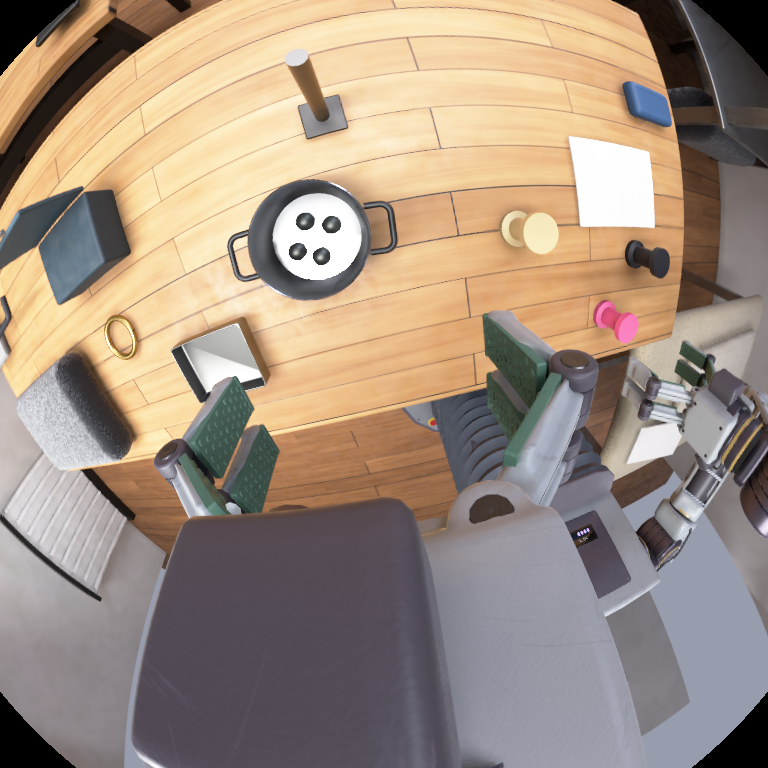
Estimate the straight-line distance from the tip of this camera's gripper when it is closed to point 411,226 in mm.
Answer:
417

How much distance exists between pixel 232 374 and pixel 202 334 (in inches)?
4.49

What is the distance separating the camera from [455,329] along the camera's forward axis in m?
0.558

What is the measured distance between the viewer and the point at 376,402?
0.639 meters

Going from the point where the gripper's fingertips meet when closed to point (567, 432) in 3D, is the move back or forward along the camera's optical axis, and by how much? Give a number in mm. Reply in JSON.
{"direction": "back", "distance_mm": 73}

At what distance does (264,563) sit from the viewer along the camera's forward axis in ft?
0.079

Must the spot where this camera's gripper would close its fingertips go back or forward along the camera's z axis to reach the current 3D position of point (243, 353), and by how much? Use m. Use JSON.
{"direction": "forward", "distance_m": 0.414}

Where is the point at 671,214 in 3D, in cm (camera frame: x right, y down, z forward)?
(72.3, -42.6, 40.1)

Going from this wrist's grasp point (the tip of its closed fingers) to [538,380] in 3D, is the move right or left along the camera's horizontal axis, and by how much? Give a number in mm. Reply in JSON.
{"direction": "right", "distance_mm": 55}

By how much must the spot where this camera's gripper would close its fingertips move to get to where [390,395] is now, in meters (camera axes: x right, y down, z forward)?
(0.022, 0.021, 0.495)

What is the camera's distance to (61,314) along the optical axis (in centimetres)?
43.1

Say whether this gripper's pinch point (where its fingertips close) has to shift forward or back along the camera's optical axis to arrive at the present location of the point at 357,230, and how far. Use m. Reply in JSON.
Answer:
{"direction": "forward", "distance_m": 0.308}

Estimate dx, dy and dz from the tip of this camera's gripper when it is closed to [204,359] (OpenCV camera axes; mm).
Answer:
(-373, -55, 412)

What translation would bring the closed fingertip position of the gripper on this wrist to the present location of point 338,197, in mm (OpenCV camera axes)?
(-65, -301, 270)

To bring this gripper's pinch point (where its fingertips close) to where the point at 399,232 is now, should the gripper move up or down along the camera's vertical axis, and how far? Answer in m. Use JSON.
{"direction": "up", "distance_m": 0.258}

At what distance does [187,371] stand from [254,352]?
177 mm

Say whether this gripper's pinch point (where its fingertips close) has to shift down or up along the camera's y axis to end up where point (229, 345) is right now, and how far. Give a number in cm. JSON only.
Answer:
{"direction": "up", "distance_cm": 8.1}

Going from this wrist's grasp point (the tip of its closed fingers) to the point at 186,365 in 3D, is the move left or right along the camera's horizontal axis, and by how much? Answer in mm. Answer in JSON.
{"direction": "left", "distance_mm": 414}

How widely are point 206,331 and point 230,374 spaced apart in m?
0.111

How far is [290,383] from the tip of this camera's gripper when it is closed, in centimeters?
49.9
